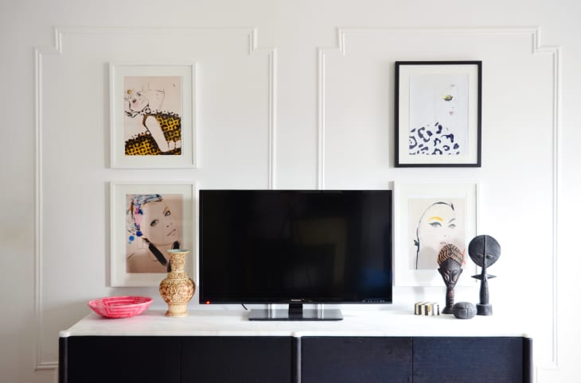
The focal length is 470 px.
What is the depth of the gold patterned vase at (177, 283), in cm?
239.8
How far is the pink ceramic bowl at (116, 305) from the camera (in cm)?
235.9
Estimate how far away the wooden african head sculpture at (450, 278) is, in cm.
246.1
